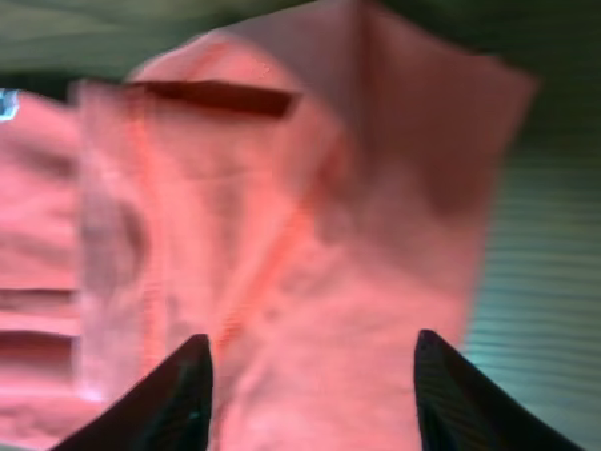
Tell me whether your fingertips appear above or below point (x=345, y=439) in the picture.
above
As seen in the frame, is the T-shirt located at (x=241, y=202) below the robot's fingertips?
no
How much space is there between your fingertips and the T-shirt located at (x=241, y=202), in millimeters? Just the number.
90
